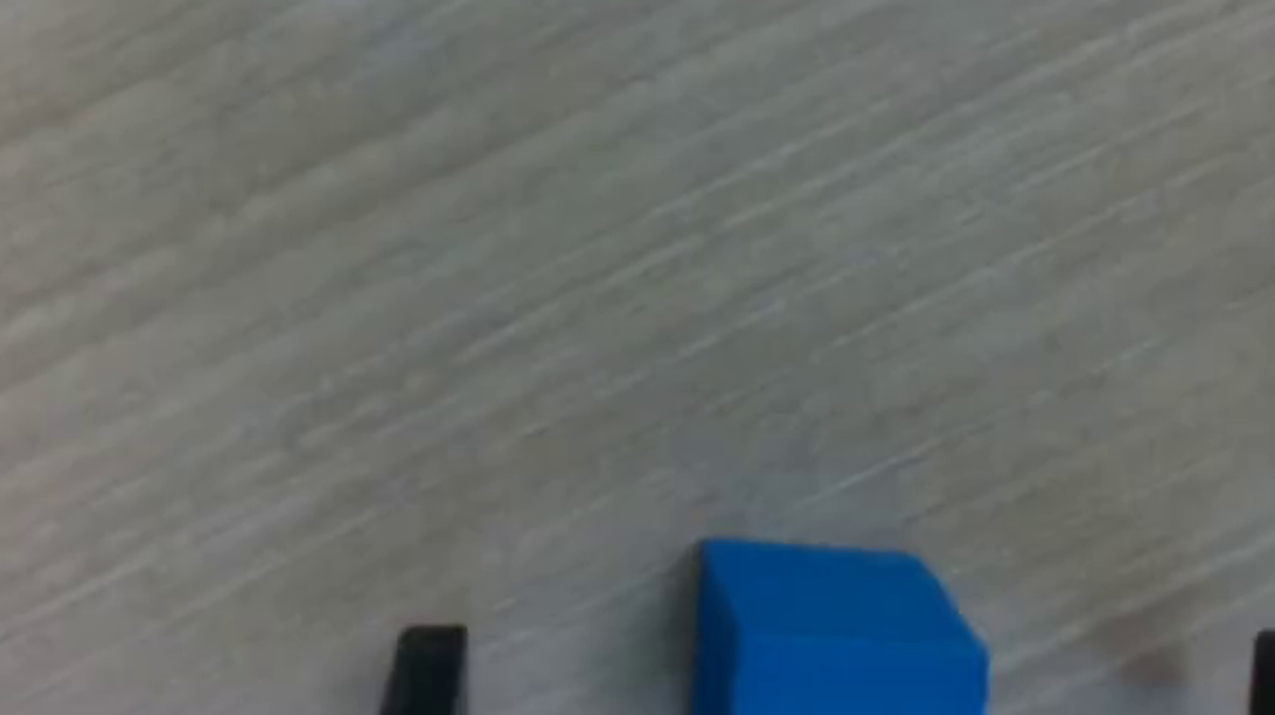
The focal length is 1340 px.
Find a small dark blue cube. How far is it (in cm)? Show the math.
Location: (815, 632)
Edges: (698, 629), (968, 629)
Size in the image = 968 - 698 = 270 px
Actual size: about 2.9 cm
Distance = focal length * actual size / size in the image = 1340 * 2.9 / 270 = 14.4 cm
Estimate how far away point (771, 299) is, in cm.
15.3
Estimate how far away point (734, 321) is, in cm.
15.3
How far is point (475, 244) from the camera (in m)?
0.151
